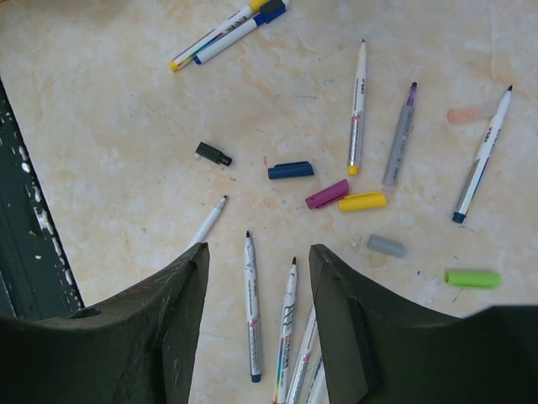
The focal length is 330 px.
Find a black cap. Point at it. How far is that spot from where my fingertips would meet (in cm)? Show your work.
Where the fingertips would meet: pixel (260, 249), depth ≈ 14.9 cm
Black cap: pixel (204, 151), depth ≈ 31.2 cm
Ahead = object depth − fingertip depth = 31.2 − 14.9 = 16.3 cm
Right of the fingertips ≈ -5.7 cm
Down from the fingertips ≈ -7.1 cm
Straight-line distance = √(ahead² + right² + down²) = √(16.3² + (-5.7)² + (-7.1)²) = 18.7 cm
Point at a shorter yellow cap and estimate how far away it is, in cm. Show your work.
Position in the image: (372, 199)
Opposite edges: (339, 204), (385, 198)
Span in pixels = √((385 − 339)² + (204 − 198)²) = 46 px
Actual span ≈ 4.1 cm
Depth = focal length × actual span / span in pixels = 330 × 4.1 / 46 = 29.4 cm
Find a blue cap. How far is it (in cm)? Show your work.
Position in the image: (301, 168)
Opposite edges: (268, 172), (312, 167)
Span in pixels = √((312 − 268)² + (172 − 167)²) = 44 px
Actual span ≈ 4.0 cm
Depth = focal length × actual span / span in pixels = 330 × 4.0 / 44 = 30.0 cm
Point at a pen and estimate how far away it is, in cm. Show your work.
Position in the image: (469, 189)
Opposite edges: (456, 222), (511, 86)
Span in pixels = √((511 − 456)² + (222 − 86)²) = 147 px
Actual span ≈ 13.6 cm
Depth = focal length × actual span / span in pixels = 330 × 13.6 / 147 = 30.5 cm
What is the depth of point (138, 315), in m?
0.072
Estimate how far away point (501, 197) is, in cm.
29.2
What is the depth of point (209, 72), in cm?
33.2
